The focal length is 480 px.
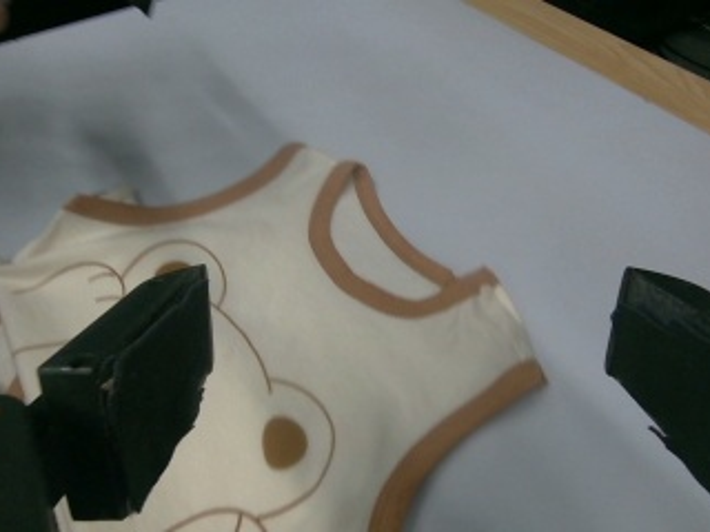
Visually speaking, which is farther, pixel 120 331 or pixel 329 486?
pixel 329 486

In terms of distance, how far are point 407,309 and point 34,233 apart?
23.5cm

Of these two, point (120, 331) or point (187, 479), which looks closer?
point (120, 331)

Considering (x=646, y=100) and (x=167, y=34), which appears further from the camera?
(x=167, y=34)

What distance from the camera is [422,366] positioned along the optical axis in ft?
0.767

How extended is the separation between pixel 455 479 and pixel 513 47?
357mm

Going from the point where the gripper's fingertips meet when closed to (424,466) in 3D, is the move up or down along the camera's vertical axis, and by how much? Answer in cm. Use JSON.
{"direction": "down", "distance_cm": 8.0}

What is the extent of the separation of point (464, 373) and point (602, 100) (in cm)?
25.5

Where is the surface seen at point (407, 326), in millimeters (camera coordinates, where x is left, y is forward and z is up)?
(-27, 248, -31)

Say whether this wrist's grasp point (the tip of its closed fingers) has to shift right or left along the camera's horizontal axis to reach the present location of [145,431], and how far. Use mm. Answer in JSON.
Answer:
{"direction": "left", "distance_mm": 40}

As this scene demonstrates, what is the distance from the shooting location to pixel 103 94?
1.276 ft

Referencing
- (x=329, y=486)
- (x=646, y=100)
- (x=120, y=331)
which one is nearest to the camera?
(x=120, y=331)

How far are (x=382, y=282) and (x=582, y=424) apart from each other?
118mm

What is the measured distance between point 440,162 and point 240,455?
0.710ft

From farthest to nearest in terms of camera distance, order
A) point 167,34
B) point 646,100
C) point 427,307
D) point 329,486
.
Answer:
point 167,34
point 646,100
point 427,307
point 329,486

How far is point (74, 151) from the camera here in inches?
13.61

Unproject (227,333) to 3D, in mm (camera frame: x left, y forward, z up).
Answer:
(65, 249, -35)

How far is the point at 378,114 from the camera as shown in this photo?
35.7 cm

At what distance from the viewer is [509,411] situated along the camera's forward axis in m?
0.219

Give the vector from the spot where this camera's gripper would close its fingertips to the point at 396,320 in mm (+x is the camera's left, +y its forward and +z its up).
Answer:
(-11, 138, -22)

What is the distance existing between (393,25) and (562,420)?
0.369 meters

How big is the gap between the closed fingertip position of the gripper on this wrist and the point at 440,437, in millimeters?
126

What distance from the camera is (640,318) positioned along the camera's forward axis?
0.084 meters

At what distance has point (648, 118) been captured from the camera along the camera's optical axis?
1.126 feet

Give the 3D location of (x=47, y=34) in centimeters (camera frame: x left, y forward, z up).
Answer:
(28.8, 45.2, 21.8)

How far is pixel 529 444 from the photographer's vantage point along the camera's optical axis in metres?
0.210

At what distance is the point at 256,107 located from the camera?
0.369 metres
